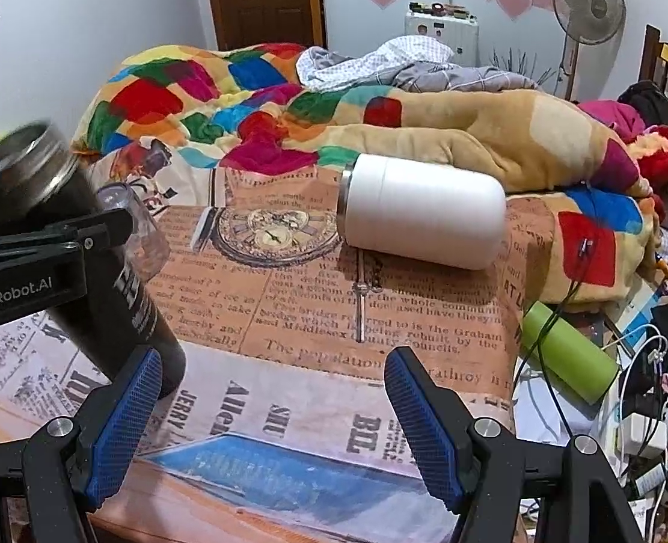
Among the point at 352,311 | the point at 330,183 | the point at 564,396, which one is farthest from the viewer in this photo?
the point at 330,183

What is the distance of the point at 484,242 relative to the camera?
0.927ft

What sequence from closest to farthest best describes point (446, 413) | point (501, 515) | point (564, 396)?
1. point (501, 515)
2. point (446, 413)
3. point (564, 396)

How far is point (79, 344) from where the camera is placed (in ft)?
0.605

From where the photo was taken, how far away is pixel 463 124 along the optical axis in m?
0.622

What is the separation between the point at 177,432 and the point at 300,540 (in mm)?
118

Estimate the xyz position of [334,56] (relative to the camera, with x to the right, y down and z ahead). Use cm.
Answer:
(2.4, -62.2, 95.9)

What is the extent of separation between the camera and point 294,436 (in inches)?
9.32

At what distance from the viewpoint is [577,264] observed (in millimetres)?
465

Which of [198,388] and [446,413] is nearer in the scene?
[446,413]

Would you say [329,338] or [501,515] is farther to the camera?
[329,338]

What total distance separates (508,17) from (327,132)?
1.721 metres

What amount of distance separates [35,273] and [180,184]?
20.01 inches

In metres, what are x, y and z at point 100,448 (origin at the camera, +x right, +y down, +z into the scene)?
(-0.051, 0.041, 0.065)

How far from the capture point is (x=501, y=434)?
0.080 metres

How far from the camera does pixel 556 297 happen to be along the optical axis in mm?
466

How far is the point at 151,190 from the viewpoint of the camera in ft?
1.725

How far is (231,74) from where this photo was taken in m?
0.890

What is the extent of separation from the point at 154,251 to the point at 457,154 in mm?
499

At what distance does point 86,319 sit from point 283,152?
0.549m

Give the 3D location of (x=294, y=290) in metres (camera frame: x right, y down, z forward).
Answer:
(-0.034, 0.017, 0.321)

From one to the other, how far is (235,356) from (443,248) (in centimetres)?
18.8

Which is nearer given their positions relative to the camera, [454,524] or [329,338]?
[454,524]
